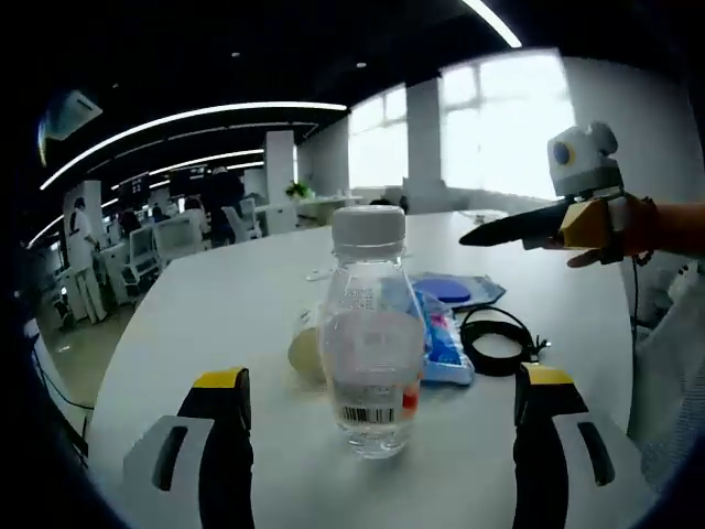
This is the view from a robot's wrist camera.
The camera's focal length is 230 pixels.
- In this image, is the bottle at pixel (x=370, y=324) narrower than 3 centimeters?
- No
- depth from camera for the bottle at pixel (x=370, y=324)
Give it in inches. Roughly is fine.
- 4 inches
